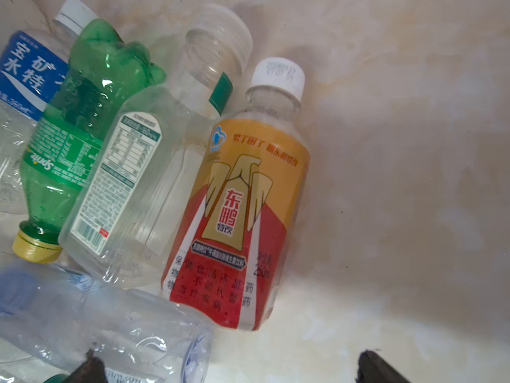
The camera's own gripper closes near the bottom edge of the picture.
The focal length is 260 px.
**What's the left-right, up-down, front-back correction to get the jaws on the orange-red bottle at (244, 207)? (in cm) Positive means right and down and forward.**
[+0.8, -3.7, +4.8]

